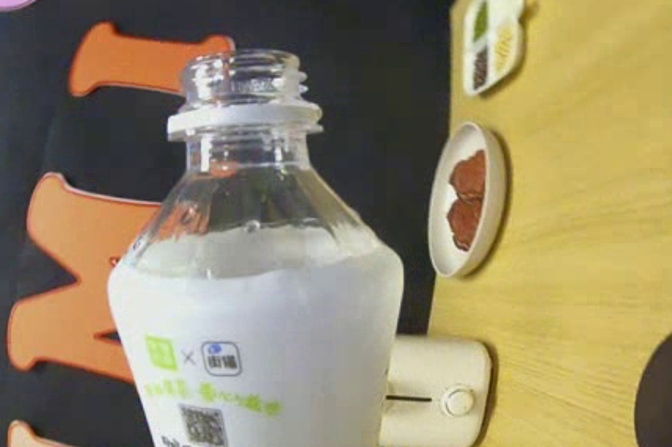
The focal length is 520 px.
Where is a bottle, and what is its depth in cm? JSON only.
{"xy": [256, 275], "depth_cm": 8.4}
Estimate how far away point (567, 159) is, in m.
0.37
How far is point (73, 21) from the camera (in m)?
0.83
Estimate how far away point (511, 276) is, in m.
0.44
